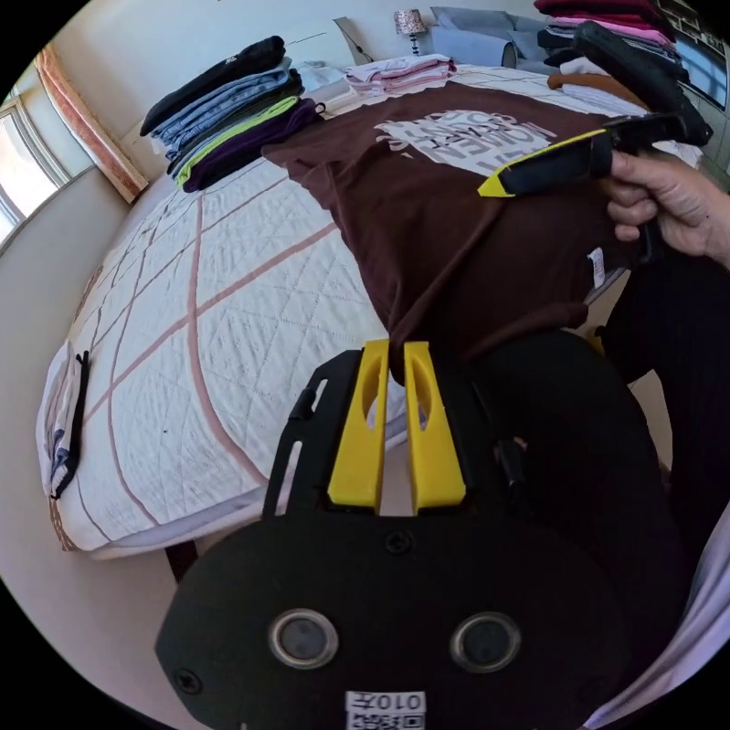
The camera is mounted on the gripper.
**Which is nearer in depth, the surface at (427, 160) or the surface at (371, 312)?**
The surface at (371, 312).

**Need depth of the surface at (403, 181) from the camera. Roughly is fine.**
0.24 meters.

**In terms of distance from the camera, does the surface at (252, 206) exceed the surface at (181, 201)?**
No.

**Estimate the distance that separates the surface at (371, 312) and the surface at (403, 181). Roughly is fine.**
0.16 meters.

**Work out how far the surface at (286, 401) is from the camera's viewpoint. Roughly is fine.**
0.22 meters.

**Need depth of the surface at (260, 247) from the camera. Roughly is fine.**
0.28 meters.

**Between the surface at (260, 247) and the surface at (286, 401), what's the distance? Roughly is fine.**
0.19 meters.

